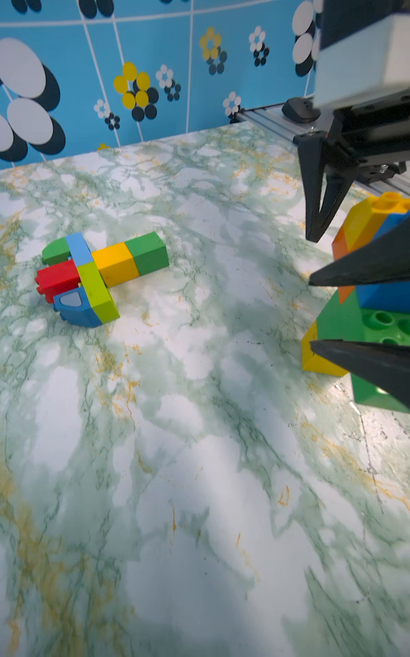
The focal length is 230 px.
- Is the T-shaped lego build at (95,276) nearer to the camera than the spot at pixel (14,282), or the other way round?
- the T-shaped lego build at (95,276)
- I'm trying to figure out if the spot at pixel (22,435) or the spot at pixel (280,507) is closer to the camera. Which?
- It's the spot at pixel (280,507).
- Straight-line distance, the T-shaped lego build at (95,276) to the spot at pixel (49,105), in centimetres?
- They're about 49.5 centimeters apart.
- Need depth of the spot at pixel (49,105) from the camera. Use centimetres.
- Close to 47.6 centimeters.
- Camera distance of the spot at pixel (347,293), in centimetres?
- The spot at pixel (347,293) sits about 14.8 centimeters away.
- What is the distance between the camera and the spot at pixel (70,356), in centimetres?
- Somewhere near 22.9 centimeters.
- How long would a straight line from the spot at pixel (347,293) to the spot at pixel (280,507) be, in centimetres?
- 14.9 centimeters
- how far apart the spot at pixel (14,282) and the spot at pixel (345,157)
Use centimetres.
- Roughly 35.9 centimeters in a straight line.
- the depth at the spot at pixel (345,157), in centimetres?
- Maybe 19.5 centimeters.
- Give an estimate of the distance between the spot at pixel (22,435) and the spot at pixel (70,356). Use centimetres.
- I get 7.3 centimeters.
